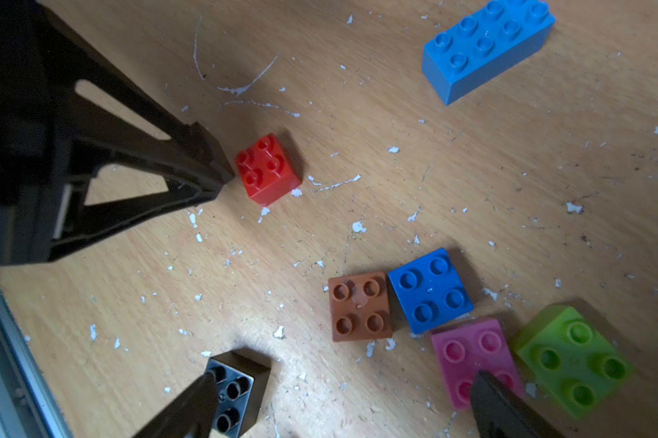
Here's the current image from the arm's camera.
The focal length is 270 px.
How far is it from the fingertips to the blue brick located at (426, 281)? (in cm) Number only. 6.6
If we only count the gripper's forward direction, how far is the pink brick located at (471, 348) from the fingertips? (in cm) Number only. 2.8
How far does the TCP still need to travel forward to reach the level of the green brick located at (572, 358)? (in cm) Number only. 2.0
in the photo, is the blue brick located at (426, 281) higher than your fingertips yes
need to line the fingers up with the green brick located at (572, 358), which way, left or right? right
